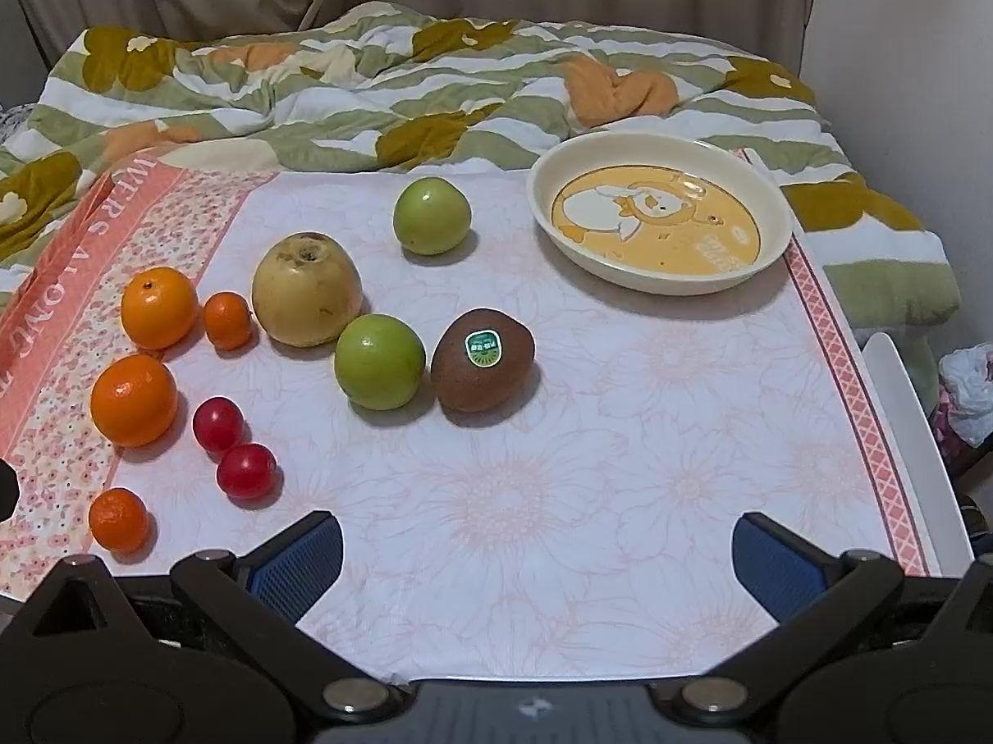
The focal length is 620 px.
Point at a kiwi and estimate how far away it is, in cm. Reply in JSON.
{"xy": [481, 366], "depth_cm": 32.4}
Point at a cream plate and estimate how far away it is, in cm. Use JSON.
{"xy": [654, 214], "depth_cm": 46.6}
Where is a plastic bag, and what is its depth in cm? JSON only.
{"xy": [982, 376], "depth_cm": 70.5}
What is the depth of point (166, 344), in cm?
36.7
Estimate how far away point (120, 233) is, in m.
0.470
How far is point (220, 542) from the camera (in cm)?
28.9
